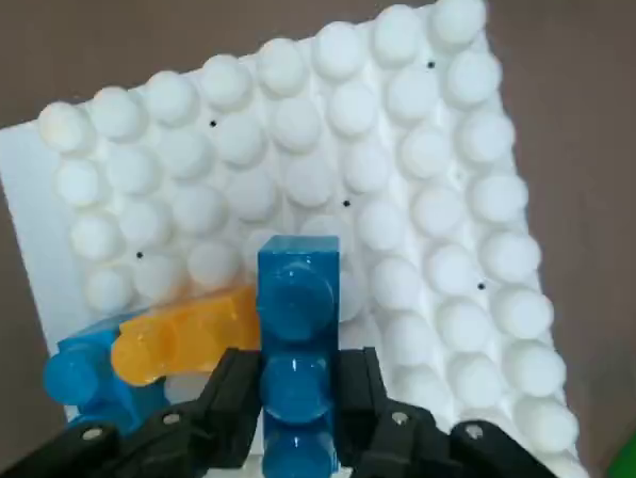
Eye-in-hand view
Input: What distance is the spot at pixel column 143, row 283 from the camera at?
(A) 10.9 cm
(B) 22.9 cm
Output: B
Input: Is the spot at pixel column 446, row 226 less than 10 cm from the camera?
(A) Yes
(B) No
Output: B
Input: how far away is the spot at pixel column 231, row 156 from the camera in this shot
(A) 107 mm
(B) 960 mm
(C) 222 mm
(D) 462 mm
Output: C
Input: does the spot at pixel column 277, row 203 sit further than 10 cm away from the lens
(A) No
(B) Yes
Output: B
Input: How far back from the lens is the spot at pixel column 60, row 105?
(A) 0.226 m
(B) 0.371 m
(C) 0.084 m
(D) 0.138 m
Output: A
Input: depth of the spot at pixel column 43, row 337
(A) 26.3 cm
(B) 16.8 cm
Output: A
